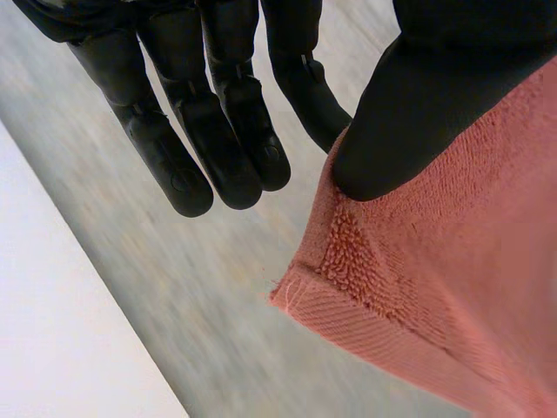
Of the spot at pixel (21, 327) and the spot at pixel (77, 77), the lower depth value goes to the spot at pixel (21, 327).
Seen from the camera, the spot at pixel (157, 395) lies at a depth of nineteen inches.
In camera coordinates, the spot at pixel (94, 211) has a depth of twenty-one inches.
